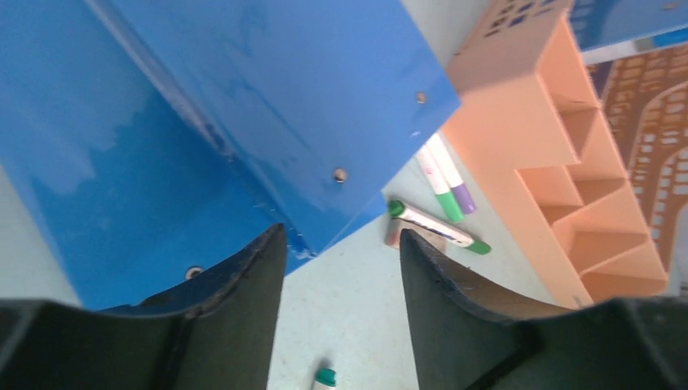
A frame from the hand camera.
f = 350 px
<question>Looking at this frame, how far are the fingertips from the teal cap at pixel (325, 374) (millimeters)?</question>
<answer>Looks like 110 mm.</answer>
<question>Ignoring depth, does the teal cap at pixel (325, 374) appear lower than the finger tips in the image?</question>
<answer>Yes.</answer>
